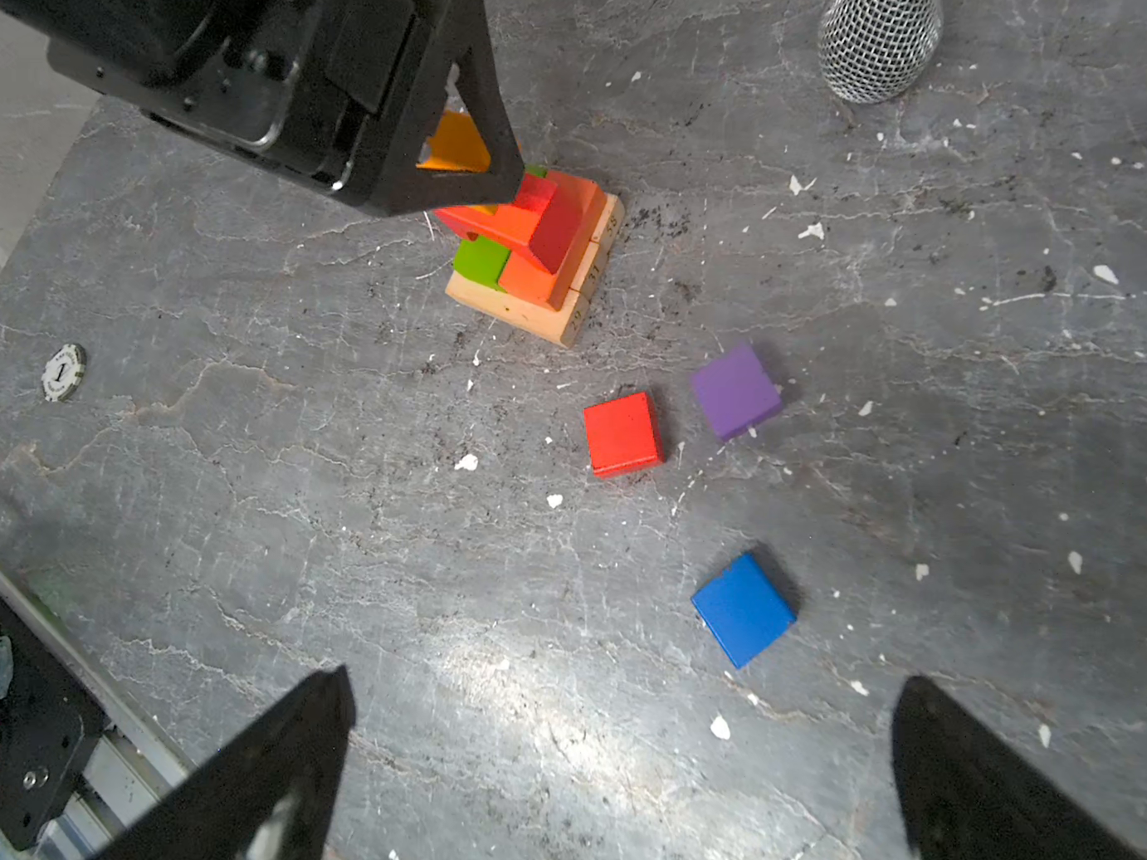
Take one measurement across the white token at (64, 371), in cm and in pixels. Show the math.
Physical size: about 4.3 cm
Opposite edges: (43, 396), (84, 350)
Apparent size = sqrt((84 - 43)^2 + (396 - 350)^2) = 62 px
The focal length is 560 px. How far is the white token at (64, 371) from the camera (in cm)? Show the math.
Distance = focal length * physical size / apparent size = 560 * 4.3 / 62 = 38.8 cm
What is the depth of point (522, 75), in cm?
33.5
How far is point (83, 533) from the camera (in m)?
0.36
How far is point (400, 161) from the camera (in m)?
0.14
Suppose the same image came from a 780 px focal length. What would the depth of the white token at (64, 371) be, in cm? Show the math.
Distance = focal length * physical size / apparent size = 780 * 4.3 / 62 = 54.1 cm
